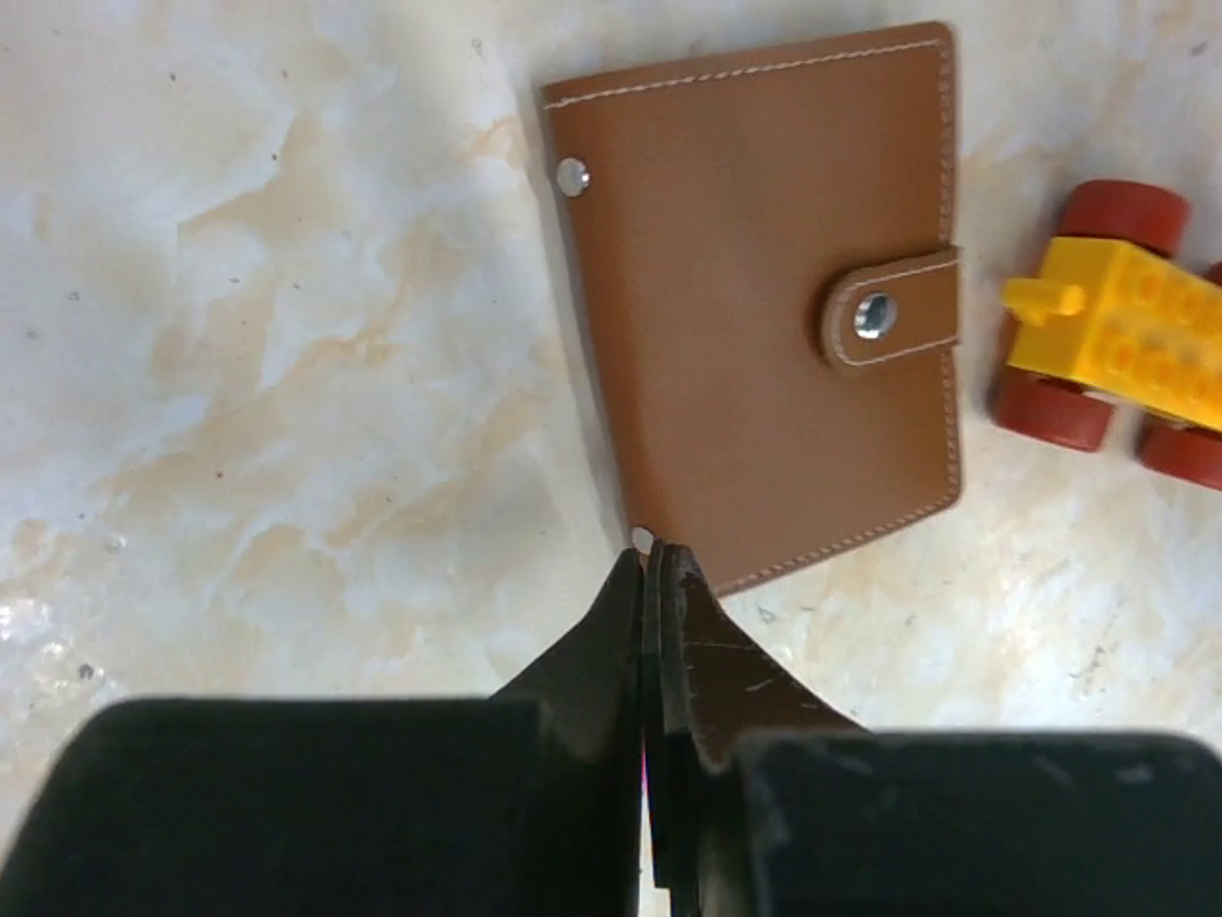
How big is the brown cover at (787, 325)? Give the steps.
True size ≈ 10.5 cm
Edges: (745, 53), (823, 557)
Size in the image = sqrt((823 - 745)^2 + (557 - 53)^2) = 510 px
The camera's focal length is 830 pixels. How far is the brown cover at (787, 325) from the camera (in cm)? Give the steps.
Depth = focal length * true size / size in the image = 830 * 10.5 / 510 = 17.1 cm
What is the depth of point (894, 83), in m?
0.160
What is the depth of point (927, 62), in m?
0.162
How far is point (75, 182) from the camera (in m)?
0.125
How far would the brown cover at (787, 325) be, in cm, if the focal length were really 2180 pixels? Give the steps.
Depth = focal length * true size / size in the image = 2180 * 10.5 / 510 = 44.9 cm
